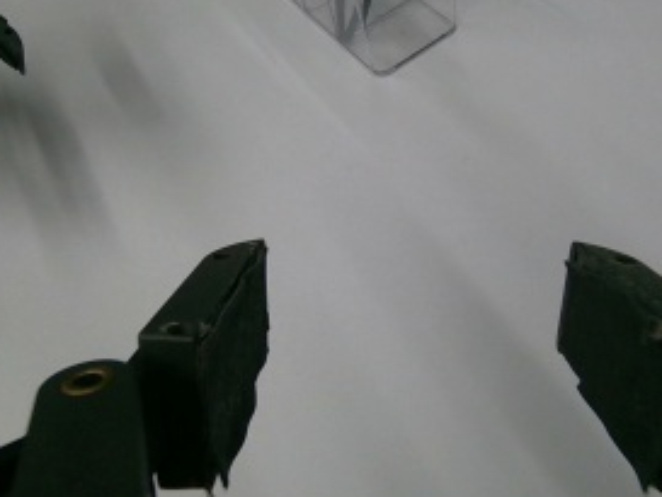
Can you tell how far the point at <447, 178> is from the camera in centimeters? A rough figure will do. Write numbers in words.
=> Twenty-five centimetres.
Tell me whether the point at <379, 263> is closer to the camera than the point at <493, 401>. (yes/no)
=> No.
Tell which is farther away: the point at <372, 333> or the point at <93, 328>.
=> The point at <93, 328>.
